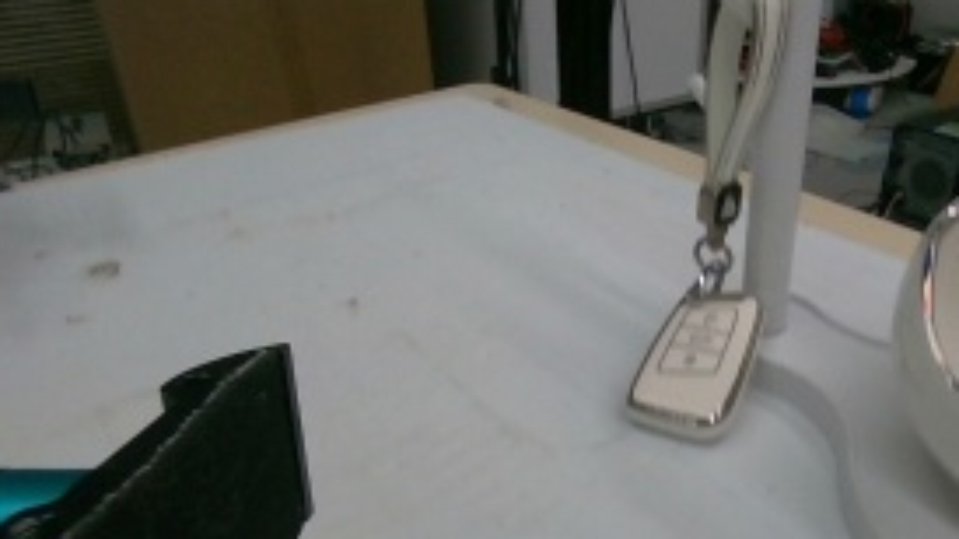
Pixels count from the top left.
required jaw opening for the fob (meters) = 0.043
range to the fob (meters) = 0.299
